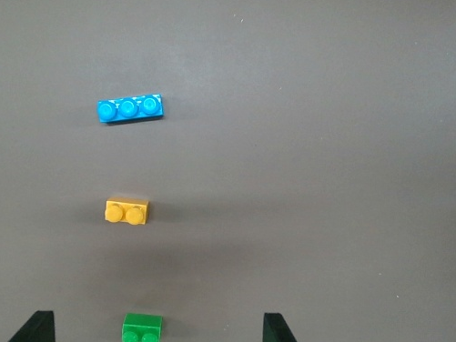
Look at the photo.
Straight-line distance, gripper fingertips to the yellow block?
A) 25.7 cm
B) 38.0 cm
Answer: B)
